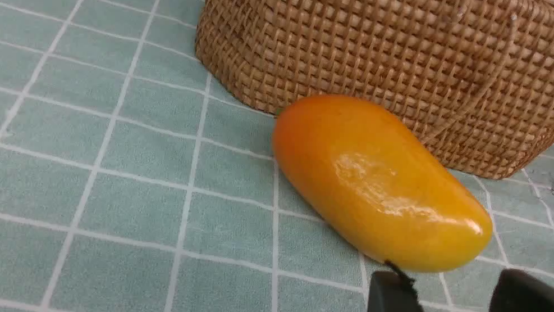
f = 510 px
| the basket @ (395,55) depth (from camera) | 11 inches |
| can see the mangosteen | No |
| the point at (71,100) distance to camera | 12 inches |
